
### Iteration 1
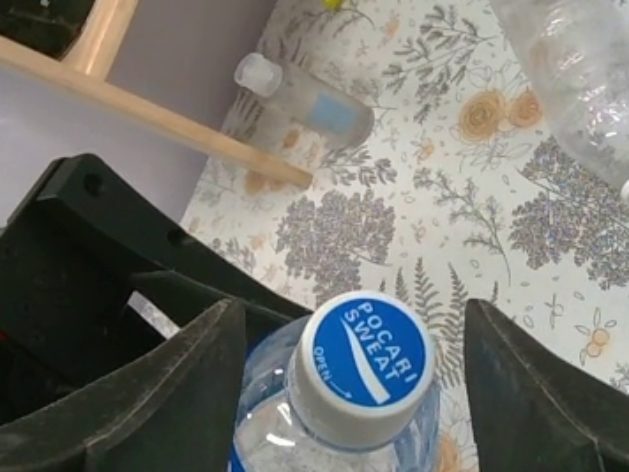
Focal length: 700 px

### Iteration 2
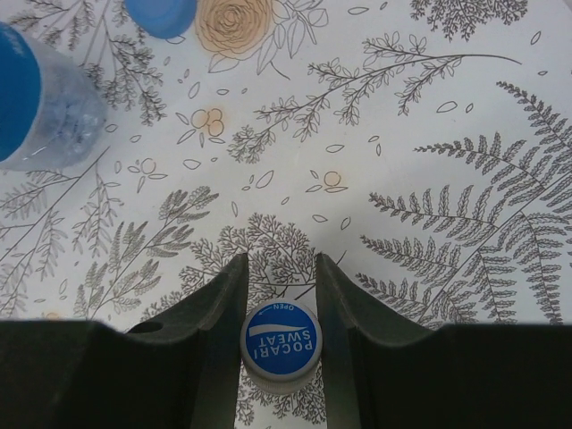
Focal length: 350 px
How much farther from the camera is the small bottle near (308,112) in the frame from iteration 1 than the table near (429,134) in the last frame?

0.396 meters

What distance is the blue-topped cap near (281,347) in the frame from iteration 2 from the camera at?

about 0.111 meters

